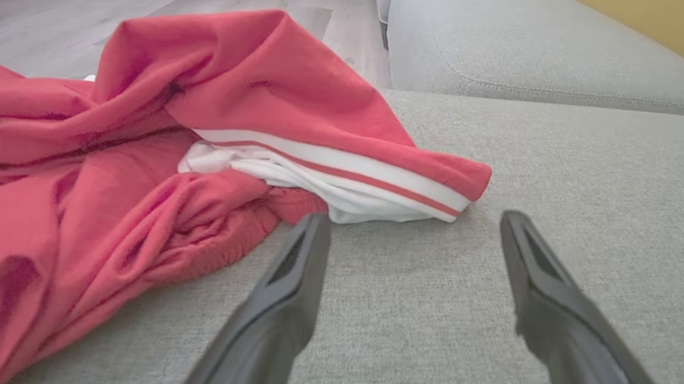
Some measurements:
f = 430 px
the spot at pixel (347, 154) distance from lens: 0.202 m
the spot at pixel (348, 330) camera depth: 0.182 m
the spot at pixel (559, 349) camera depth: 0.071 m
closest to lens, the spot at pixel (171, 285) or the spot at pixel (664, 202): the spot at pixel (171, 285)
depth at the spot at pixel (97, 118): 0.214 m
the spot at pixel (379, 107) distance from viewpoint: 0.231 m
